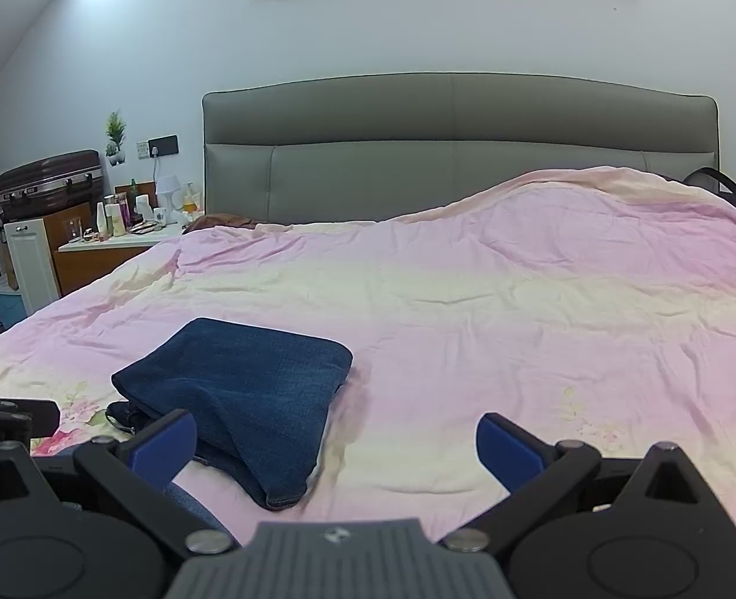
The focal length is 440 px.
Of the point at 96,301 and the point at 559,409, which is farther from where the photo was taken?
the point at 96,301

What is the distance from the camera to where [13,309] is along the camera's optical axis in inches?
77.62

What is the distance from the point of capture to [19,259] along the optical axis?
170.4cm

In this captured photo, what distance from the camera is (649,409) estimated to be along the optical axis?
0.470 m

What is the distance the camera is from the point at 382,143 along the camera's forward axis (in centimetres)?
142.0

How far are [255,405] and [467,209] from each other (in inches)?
39.46

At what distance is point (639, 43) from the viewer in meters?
1.158

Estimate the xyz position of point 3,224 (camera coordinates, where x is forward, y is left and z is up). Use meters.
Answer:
(1.746, 1.995, 0.431)

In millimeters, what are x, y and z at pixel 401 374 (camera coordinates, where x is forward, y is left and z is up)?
(600, -47, -104)

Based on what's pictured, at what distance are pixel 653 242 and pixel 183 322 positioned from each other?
1077mm

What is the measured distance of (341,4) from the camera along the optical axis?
1392 millimetres

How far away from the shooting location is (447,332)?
700 millimetres

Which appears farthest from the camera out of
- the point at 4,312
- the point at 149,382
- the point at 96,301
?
the point at 4,312

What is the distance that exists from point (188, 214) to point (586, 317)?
162.5 cm

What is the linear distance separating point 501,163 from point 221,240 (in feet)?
2.900

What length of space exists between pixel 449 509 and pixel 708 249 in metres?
0.953

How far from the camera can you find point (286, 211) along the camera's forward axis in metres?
1.489

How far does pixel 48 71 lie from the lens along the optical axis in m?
1.768

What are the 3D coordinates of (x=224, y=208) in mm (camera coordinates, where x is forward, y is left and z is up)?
(1584, 549, 352)

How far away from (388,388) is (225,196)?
126.9cm

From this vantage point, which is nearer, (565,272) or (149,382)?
(149,382)

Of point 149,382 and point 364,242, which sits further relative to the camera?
point 364,242

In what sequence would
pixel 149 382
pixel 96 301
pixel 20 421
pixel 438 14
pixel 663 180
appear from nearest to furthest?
pixel 20 421 → pixel 149 382 → pixel 96 301 → pixel 663 180 → pixel 438 14
